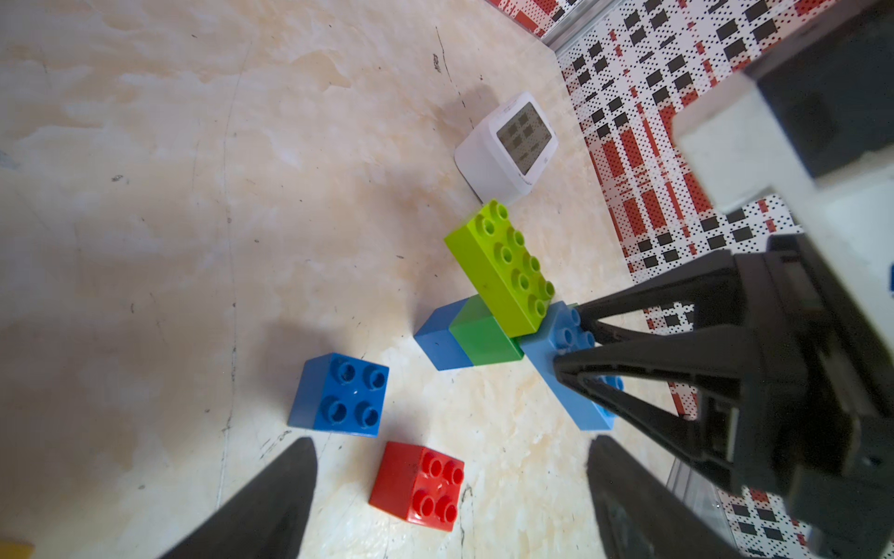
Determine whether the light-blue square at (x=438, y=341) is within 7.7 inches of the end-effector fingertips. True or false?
true
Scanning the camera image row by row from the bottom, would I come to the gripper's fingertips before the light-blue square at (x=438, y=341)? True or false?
true
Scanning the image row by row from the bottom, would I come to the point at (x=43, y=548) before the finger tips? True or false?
true
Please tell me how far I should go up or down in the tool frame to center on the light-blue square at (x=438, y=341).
1.8 inches down
